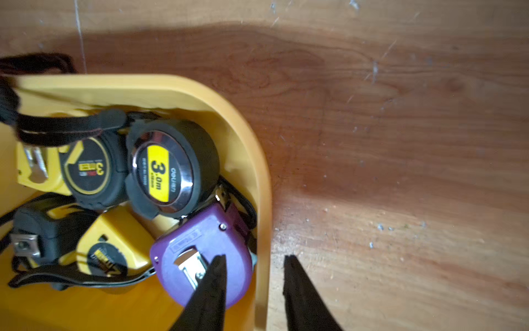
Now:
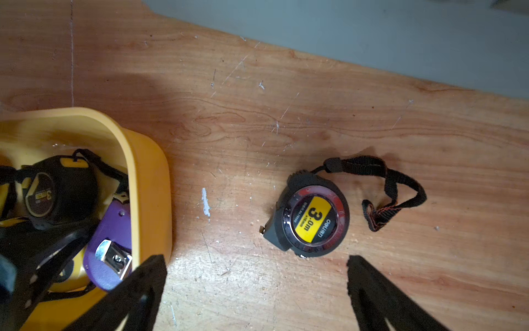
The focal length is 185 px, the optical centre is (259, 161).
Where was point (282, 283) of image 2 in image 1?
[362, 285]
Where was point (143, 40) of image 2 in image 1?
out of view
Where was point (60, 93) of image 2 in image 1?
[64, 31]
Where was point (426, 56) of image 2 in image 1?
out of view
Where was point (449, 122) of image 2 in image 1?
out of view
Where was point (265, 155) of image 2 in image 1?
[351, 116]
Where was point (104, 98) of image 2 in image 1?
[121, 36]
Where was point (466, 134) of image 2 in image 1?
out of view
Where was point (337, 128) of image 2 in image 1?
[480, 71]
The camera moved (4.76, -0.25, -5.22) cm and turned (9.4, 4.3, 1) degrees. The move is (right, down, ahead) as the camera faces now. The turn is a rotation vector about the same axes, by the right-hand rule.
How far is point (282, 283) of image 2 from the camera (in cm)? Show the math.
Match in image 1: (362, 285)
Lens distortion: small, but non-square pixels can throw off triangulation
Depth by eye ≈ 18.3 cm
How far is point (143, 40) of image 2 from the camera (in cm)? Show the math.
Match in image 1: out of view, so can't triangulate
Depth by eye ≈ 20.6 cm
